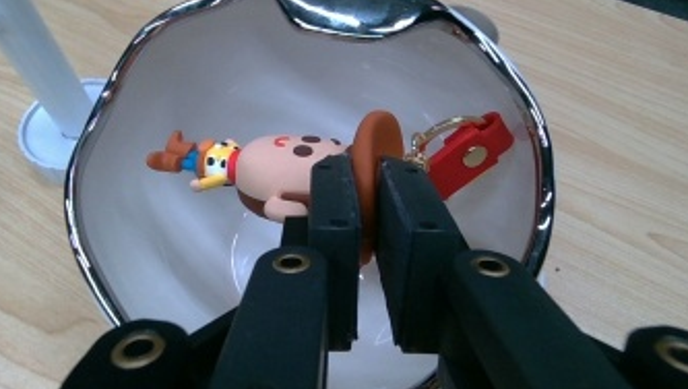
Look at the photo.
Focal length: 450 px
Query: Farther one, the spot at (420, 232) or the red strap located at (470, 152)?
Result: It's the red strap located at (470, 152).
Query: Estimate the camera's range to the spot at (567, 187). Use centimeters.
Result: 23.0 cm.
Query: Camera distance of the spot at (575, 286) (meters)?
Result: About 0.204 m from the camera.
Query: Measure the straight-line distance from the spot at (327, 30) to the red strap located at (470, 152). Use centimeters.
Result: Somewhere around 5.2 cm.
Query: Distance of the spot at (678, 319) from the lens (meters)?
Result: About 0.200 m from the camera.
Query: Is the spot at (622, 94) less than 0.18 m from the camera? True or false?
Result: false
